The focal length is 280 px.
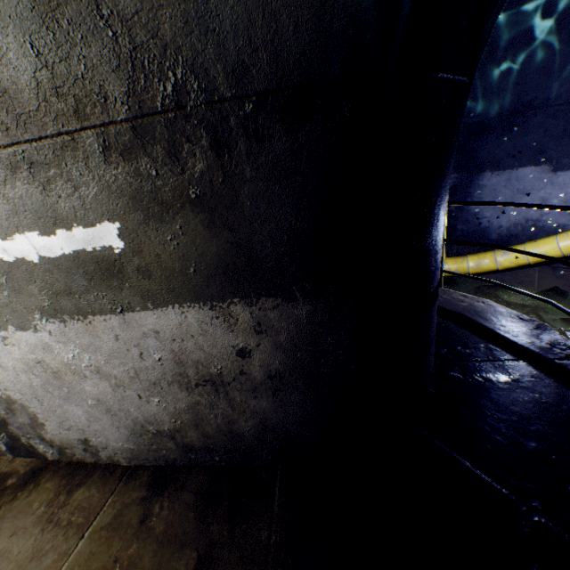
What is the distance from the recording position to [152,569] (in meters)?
1.62

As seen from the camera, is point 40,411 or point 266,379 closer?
point 266,379

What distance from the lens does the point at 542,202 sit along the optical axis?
5.32 meters

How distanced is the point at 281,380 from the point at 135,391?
1.01 m

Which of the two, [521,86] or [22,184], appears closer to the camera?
[22,184]

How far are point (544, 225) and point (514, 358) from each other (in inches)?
170

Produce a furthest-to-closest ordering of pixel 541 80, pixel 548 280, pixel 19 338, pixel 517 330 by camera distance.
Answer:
pixel 548 280 > pixel 541 80 > pixel 517 330 > pixel 19 338

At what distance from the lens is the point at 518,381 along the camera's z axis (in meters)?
2.42

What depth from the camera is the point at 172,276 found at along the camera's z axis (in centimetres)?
152

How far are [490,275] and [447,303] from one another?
3022 mm

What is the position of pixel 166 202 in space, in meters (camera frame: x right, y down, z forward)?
(-0.56, -0.39, 1.34)

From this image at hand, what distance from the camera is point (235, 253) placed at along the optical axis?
143cm

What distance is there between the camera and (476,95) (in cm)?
528

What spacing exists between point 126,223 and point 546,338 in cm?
379

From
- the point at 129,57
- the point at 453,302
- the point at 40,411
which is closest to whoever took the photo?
the point at 129,57

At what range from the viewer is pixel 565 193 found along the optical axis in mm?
5023

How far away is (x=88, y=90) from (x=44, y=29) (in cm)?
19

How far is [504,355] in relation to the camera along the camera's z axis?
2729 mm

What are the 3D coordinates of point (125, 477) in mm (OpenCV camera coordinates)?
(-1217, 1468, 2170)

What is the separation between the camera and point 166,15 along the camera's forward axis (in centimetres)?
95

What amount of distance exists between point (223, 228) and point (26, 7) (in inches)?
37.9

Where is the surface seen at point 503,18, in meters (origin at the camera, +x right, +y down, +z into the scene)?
(3.22, -3.93, 4.20)

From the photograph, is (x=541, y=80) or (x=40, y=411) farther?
(x=541, y=80)
